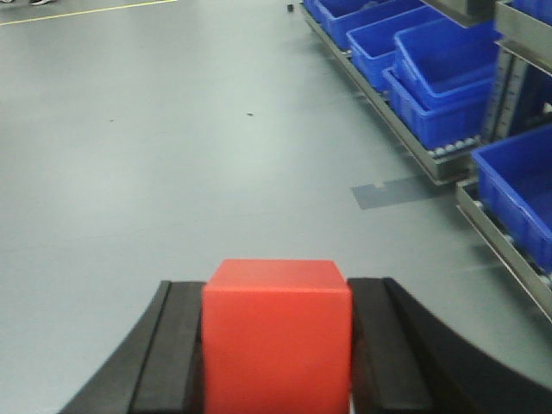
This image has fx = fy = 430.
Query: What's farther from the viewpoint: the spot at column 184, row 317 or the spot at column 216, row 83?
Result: The spot at column 216, row 83.
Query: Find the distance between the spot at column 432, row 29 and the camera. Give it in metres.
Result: 1.46 m.
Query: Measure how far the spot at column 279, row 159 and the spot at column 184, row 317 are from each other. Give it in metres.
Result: 1.69 m.
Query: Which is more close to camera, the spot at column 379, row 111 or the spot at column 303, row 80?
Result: The spot at column 379, row 111.
